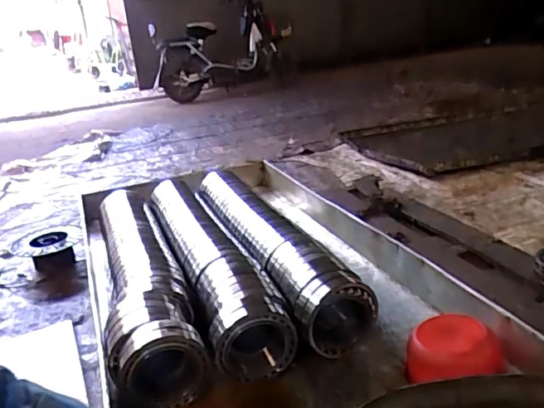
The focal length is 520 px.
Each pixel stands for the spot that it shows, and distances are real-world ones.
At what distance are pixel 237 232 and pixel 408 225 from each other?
1.599ft

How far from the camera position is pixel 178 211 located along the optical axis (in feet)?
4.49

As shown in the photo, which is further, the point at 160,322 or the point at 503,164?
the point at 503,164

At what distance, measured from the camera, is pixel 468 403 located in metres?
0.57

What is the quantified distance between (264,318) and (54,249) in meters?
0.96

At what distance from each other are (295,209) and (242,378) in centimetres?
74.2

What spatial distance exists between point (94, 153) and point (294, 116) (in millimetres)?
1089

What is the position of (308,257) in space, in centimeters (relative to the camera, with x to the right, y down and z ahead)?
(7.1, 10.5, 101.3)

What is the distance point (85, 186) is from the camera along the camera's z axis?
2.29 meters

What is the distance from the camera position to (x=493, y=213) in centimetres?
155.8

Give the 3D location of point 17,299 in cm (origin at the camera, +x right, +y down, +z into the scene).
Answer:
(-73.0, 27.4, 148.3)

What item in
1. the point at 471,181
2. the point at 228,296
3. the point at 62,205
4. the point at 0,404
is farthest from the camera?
the point at 62,205

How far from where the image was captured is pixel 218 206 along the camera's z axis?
141.7 cm

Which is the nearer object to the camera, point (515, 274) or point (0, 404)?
point (0, 404)

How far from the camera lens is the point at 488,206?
5.199 ft

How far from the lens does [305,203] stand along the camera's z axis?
4.967 feet

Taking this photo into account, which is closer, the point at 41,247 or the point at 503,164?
the point at 41,247

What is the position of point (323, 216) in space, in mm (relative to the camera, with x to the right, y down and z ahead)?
(141, 35, 1413)

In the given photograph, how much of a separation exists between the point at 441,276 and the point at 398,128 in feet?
4.49

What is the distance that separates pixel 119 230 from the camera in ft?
4.33

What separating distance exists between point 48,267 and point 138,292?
0.70 metres

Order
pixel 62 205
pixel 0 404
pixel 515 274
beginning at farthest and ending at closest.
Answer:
pixel 62 205, pixel 515 274, pixel 0 404

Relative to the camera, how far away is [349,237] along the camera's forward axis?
1.30 m
